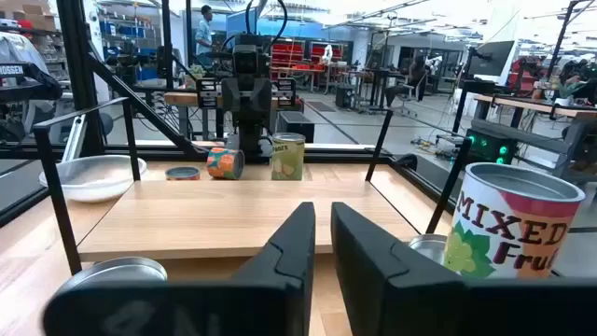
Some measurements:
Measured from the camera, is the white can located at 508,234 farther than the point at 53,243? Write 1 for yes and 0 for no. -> 0
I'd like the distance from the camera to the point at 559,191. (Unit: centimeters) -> 18.0 cm
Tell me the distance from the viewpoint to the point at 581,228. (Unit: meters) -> 2.391 m
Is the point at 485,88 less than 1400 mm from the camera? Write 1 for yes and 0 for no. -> 0
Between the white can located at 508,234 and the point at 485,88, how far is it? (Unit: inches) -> 122.9 in
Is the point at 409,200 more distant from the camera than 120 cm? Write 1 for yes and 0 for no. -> 0
